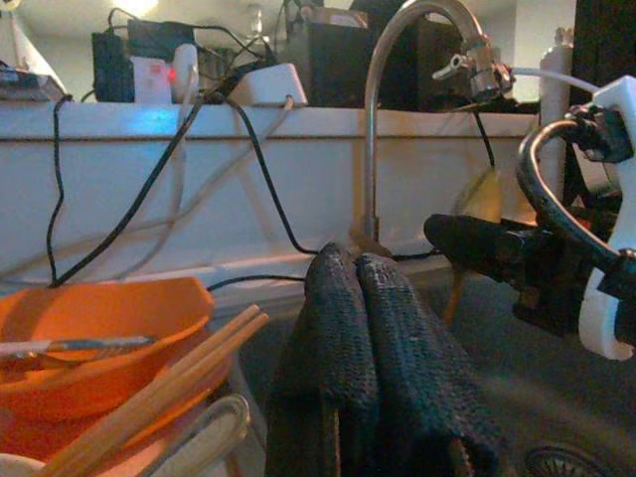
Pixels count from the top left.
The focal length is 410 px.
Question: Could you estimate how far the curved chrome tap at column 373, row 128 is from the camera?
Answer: Depth: 515 mm.

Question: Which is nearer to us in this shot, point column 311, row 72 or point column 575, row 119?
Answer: Point column 575, row 119, by the look of it.

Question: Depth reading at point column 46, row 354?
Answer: Approximately 292 mm.

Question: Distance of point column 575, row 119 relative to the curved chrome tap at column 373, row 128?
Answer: Just about 353 mm.

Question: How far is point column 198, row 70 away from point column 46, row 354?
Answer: I'd say 317 mm.

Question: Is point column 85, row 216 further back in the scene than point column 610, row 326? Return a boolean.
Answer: true

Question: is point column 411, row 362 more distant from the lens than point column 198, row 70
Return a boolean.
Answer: false

